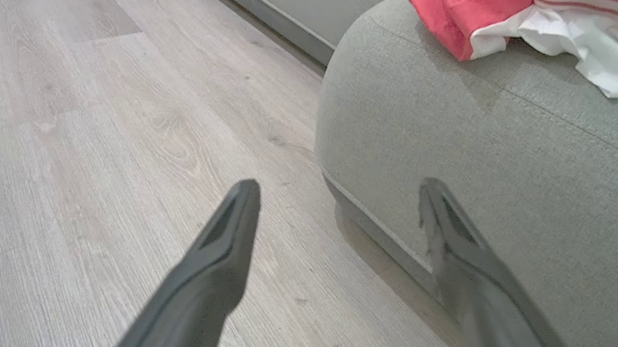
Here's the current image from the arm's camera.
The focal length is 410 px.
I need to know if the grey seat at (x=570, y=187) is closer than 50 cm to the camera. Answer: yep
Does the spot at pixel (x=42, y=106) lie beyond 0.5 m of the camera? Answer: yep
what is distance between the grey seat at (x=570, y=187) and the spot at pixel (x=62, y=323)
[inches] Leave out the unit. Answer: 23
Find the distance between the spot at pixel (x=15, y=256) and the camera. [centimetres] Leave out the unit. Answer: 59
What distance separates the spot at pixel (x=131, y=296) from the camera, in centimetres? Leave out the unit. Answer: 56
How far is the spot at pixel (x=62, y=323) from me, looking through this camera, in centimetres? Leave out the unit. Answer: 53
